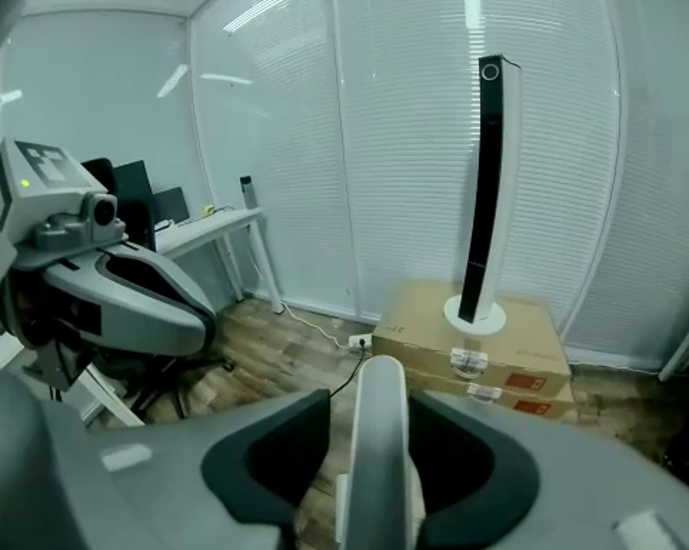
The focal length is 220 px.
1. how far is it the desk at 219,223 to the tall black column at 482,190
1186 millimeters
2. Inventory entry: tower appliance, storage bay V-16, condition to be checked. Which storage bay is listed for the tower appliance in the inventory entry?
The entry lists storage bay V-16.
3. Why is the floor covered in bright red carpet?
The floor isn't red carpet; it has a brownish-grey wood-plank look.
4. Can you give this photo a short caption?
A robot gripper's view of an office with glass walls, closed blinds and a desk.
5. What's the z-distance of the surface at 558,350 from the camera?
516 millimeters
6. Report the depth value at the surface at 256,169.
1211 millimeters
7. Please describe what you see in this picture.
My gripper is in the foreground of a room with blinds behind glass panels, a tall black-and-white tower-shaped appliance standing on stacked cardboard boxes, a white desk with dark screens, and another grey robotic device at the left.
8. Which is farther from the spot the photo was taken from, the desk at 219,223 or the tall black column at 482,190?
The desk
